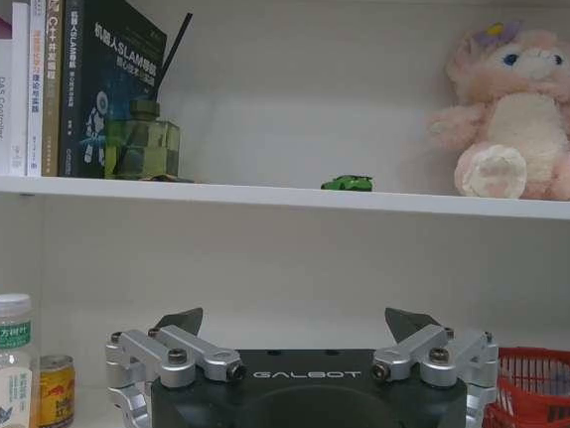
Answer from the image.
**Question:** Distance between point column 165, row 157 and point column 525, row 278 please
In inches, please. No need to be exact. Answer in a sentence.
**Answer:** The straight-line distance between point column 165, row 157 and point column 525, row 278 is 23 inches.

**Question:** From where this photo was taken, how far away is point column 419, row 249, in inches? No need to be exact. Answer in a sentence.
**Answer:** From the lens, point column 419, row 249 is about 25 inches away.

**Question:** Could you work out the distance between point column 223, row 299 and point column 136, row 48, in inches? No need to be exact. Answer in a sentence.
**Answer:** The straight-line distance between point column 223, row 299 and point column 136, row 48 is 16 inches.

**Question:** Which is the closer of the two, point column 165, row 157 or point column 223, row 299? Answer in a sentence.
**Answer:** Between point column 165, row 157 and point column 223, row 299, the one closer to the camera is point column 165, row 157.

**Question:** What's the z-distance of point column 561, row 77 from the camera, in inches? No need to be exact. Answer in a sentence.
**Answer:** In camera coordinates, point column 561, row 77 has a depth of 21 inches.

